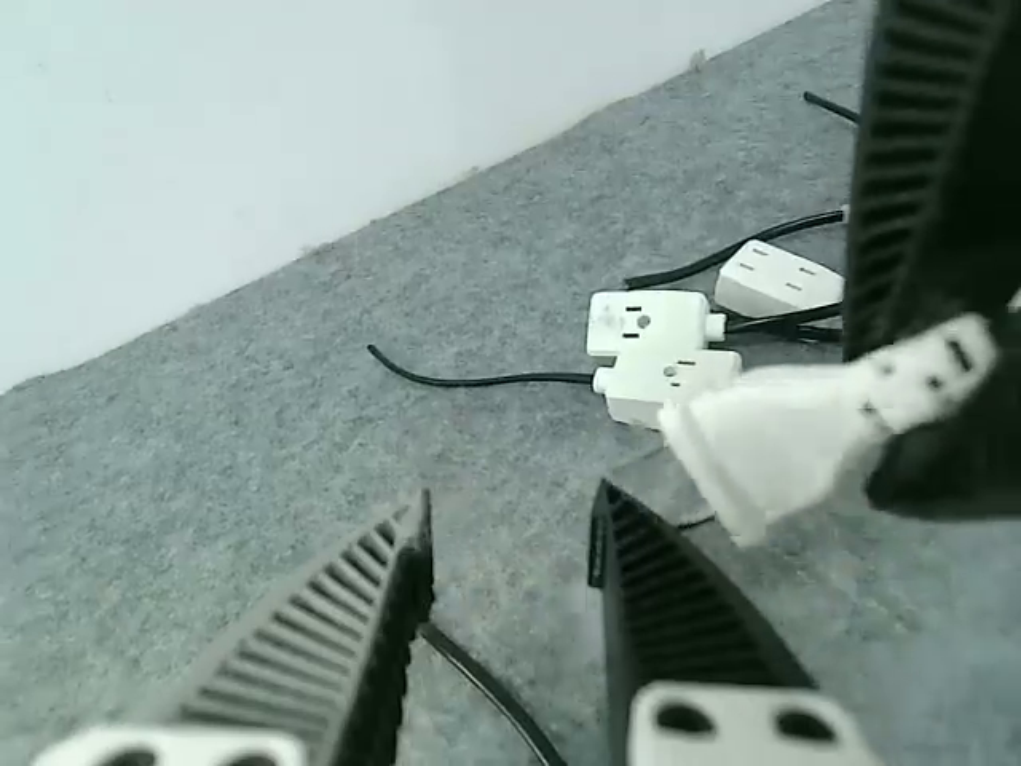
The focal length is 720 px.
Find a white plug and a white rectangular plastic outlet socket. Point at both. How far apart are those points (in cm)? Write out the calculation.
White plug: at (768, 280), depth ≈ 29.8 cm
White rectangular plastic outlet socket: at (664, 319), depth ≈ 29.5 cm
Offset in the image plane ≈ 4.7 cm
Depth offset = 29.8 - 29.5 = 0.3 cm
Distance = sqrt(offset in the image plane^2 + depth offset^2) = sqrt(4.7^2 + 0.3^2) = 4.7 cm
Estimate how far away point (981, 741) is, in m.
0.18
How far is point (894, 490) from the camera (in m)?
0.09
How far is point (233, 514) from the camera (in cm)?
30.5
